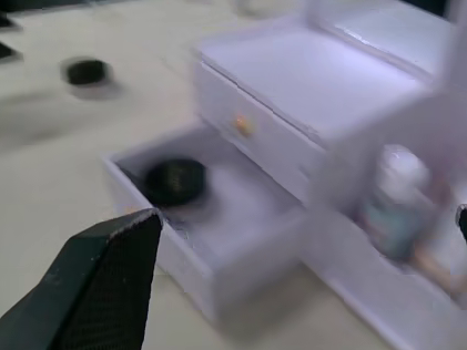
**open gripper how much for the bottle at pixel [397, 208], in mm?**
39 mm

